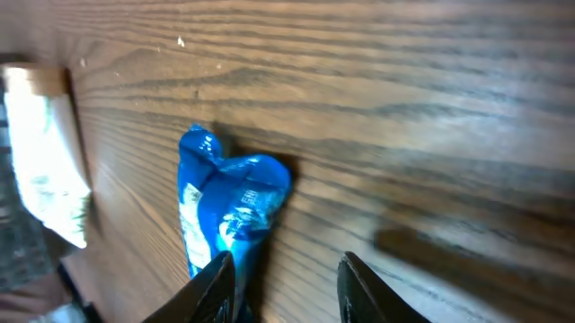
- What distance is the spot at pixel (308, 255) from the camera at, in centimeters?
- 12.4 centimeters
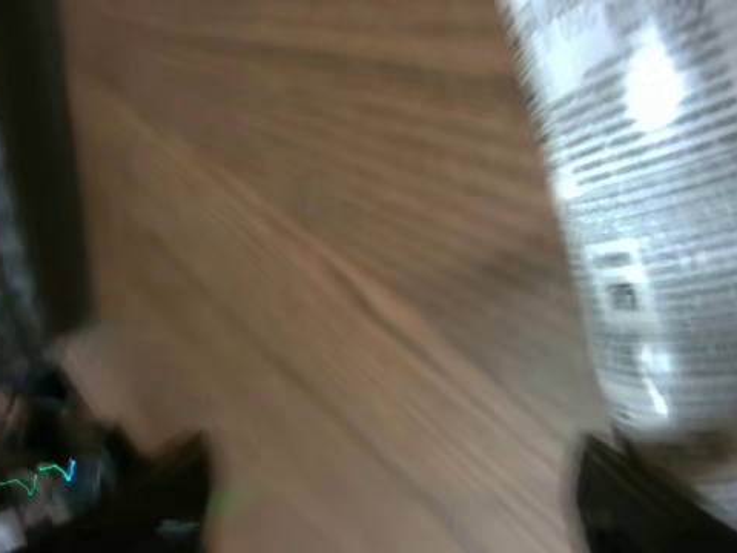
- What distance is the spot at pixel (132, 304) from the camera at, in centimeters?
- 37.9 centimeters
